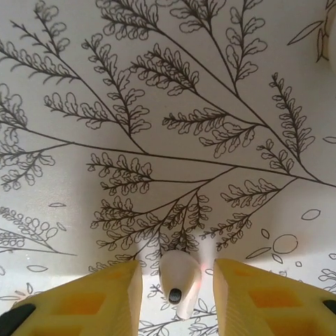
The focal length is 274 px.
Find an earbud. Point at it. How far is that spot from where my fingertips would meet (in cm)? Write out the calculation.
Where the fingertips would meet: pixel (178, 272), depth: about 9.3 cm
Earbud: pixel (180, 274), depth: about 9.1 cm
Ahead = object depth - fingertip depth = 9.1 - 9.3 = -0.2 cm
Right of the fingertips: about 0.1 cm
Down from the fingertips: about 0.0 cm
Straight-line distance = sqrt(ahead^2 + right^2 + down^2) = sqrt((-0.2)^2 + 0.1^2 + 0.0^2) = 0.2 cm
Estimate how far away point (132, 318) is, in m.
0.08
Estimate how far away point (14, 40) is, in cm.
6.5
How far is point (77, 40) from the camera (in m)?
0.07
